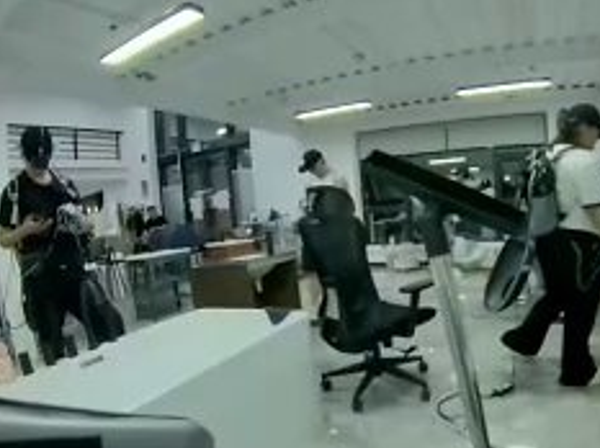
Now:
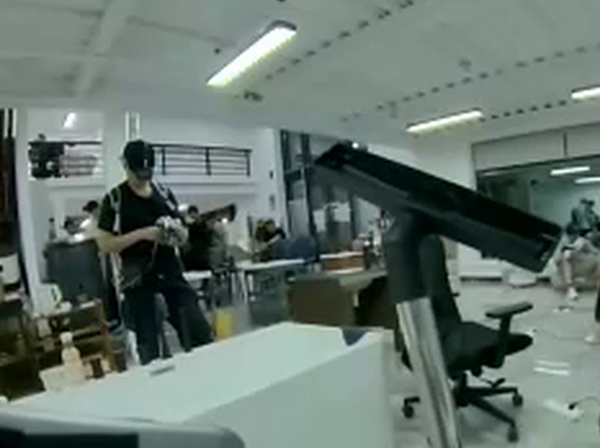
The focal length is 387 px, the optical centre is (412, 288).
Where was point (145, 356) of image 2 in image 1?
[51, 354]
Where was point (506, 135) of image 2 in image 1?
[390, 126]
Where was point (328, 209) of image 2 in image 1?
[204, 196]
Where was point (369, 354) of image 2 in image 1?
[296, 332]
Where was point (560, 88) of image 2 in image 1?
[445, 85]
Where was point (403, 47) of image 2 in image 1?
[301, 37]
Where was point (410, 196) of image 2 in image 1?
[430, 189]
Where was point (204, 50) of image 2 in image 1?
[100, 26]
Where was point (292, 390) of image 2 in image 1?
[239, 366]
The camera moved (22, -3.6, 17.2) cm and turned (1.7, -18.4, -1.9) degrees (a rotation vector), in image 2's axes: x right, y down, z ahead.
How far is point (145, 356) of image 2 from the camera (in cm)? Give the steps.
Match in image 1: (51, 354)
Lens distortion: too large to triangulate
Estimated depth ≈ 208.0 cm
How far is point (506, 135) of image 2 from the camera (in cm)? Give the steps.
Match in image 1: (390, 126)
Lens distortion: too large to triangulate
Estimated depth ≈ 484.9 cm
